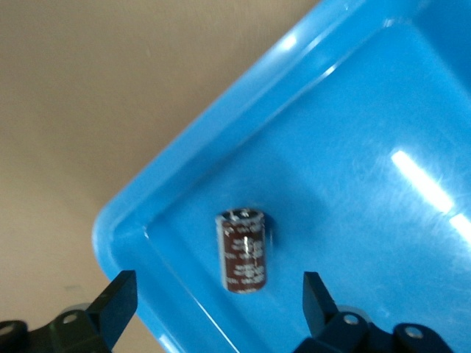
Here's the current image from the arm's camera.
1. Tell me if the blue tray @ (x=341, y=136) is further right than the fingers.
Yes.
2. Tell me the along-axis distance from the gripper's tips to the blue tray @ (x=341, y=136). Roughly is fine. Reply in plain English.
The blue tray @ (x=341, y=136) lies ahead of the gripper tips, along the gripper axis, by 0.01 meters.
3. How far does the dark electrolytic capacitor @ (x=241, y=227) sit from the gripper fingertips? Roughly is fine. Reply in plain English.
The dark electrolytic capacitor @ (x=241, y=227) is located 0.04 meters from the end effector's fingertips.
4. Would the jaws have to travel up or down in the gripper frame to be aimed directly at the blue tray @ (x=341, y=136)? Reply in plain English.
To aim directly at the blue tray @ (x=341, y=136), the end effector must shift, in its own frame, up.
